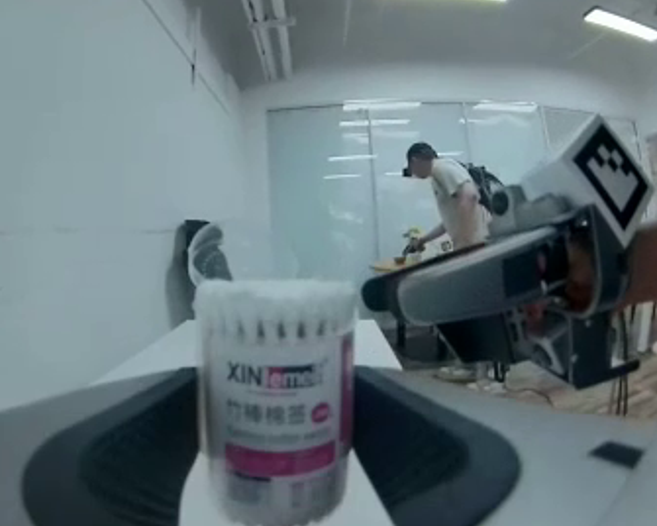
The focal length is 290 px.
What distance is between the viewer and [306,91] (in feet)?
9.23

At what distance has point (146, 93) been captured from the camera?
999 millimetres

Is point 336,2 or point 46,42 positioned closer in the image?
point 46,42

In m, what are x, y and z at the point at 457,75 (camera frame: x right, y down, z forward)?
(1.558, -2.083, 2.921)

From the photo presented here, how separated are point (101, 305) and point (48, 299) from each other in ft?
0.73

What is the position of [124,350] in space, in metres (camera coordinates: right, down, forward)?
(-0.714, 0.335, 0.896)

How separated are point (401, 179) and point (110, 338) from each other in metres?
2.88

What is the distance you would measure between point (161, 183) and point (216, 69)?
1.45 meters

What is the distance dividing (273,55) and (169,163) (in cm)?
195.7

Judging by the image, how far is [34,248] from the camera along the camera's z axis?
0.51m

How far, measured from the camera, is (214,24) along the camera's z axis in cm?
186.3

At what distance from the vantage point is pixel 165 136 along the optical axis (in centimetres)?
120.6

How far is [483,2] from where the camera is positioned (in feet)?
8.89

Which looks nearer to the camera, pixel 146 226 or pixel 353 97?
pixel 146 226

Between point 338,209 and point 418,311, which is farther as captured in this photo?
point 338,209

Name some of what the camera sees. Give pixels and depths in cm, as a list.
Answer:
- container (279, 397): 7.3 cm

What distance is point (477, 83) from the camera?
295.0 cm

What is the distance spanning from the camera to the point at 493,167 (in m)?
3.09
